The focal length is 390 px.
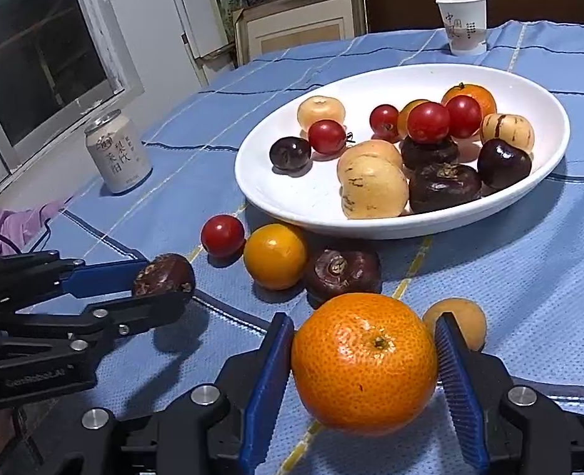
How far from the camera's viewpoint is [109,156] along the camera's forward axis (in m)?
0.417

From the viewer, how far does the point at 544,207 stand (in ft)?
0.659

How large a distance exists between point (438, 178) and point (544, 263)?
0.260 ft

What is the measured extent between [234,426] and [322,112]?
29.4cm

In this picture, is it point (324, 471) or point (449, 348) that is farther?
point (324, 471)

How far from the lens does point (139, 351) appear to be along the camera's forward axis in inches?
9.05

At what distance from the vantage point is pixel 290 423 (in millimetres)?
161

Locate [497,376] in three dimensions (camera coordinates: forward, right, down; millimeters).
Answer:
(80, 48, 35)

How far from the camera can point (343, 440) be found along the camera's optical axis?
0.146 metres

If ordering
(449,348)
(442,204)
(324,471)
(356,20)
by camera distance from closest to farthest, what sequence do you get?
(449,348) < (324,471) < (442,204) < (356,20)

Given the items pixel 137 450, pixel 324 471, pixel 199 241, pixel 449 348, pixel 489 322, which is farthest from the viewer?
pixel 199 241

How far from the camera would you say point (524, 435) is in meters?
0.059

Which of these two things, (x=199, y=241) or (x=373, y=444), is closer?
(x=373, y=444)

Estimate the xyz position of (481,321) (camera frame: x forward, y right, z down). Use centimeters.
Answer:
(14.6, 7.9, 3.7)

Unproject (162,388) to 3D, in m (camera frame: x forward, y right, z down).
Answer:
(0.201, -0.077, 0.085)

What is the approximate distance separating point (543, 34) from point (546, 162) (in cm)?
45.3

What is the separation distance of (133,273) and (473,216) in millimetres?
200

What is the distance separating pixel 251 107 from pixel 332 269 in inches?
15.19

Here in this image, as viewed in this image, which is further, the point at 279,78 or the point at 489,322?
the point at 279,78

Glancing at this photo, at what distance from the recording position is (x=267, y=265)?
0.213 m

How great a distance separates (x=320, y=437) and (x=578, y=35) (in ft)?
2.121

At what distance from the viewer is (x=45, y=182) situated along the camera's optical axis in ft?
3.906

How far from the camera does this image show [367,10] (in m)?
1.256
